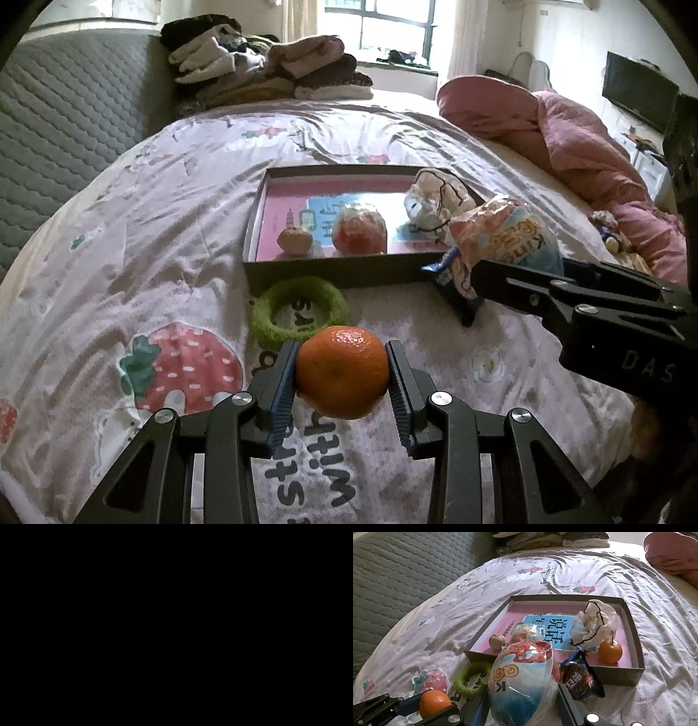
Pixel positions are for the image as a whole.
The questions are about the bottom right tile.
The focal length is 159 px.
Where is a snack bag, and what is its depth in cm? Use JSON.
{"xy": [522, 685], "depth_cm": 8.7}
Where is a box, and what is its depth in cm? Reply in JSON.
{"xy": [637, 647], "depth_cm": 21.0}
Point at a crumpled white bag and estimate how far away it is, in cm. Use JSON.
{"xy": [594, 623], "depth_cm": 25.2}
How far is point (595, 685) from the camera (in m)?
0.168
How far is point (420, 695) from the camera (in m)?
0.148
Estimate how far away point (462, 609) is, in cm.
49.4
